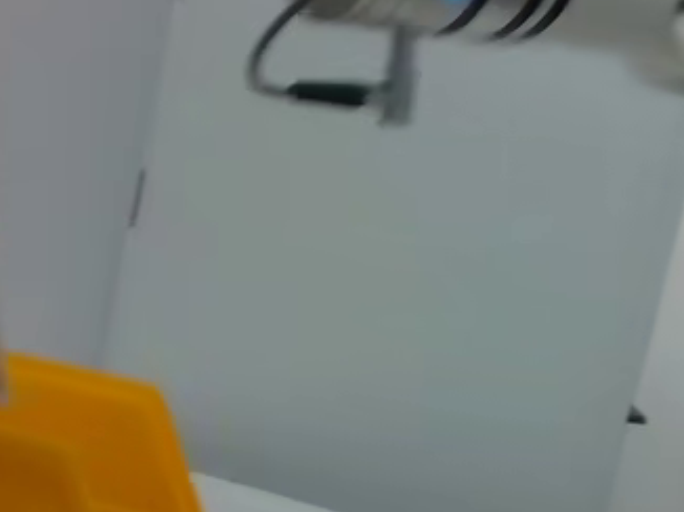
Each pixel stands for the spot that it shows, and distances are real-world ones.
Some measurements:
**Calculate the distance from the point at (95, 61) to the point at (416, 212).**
253 millimetres

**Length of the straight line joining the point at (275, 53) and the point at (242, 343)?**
213 millimetres

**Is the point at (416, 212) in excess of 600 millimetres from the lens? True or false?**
true

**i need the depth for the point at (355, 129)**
928 millimetres

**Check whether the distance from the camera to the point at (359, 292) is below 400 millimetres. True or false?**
false

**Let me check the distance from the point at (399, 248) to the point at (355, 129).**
92 millimetres

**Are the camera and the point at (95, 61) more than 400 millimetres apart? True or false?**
true

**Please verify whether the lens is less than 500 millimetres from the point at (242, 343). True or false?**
false

